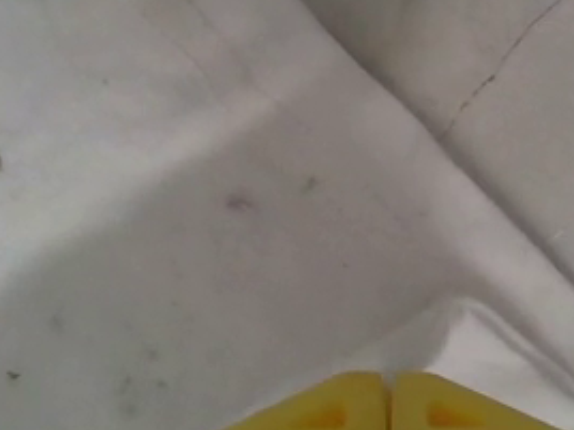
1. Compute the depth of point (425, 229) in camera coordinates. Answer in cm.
It's 13.8 centimetres away.
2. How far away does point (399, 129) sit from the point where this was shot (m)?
Its depth is about 0.131 metres.
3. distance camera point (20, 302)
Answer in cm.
It's 15.3 centimetres away.
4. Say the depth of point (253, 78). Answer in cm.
Around 13.1 centimetres.
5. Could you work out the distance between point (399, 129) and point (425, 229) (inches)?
Just about 0.7 inches.
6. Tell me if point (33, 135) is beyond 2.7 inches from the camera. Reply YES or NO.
YES.
